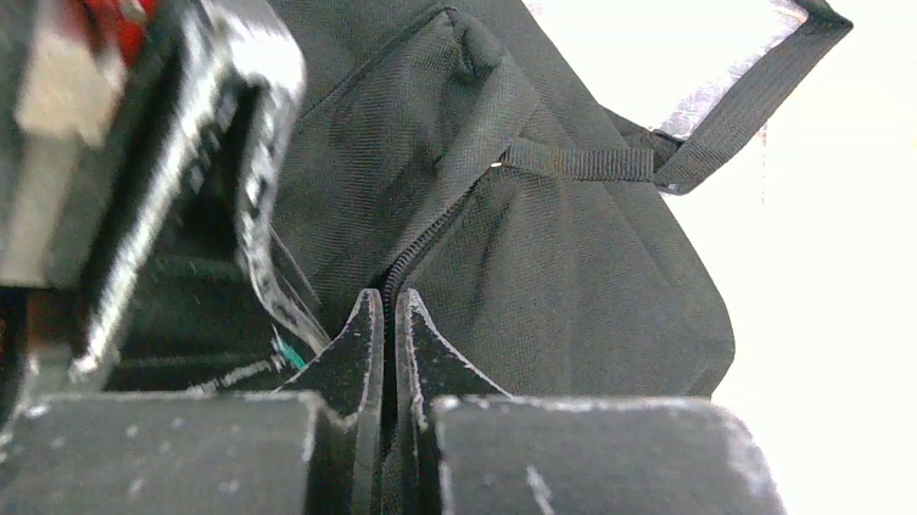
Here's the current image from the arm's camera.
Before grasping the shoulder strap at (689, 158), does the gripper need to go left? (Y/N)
N
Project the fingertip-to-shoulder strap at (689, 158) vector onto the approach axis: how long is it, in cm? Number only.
12.7
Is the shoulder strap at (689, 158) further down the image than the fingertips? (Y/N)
N
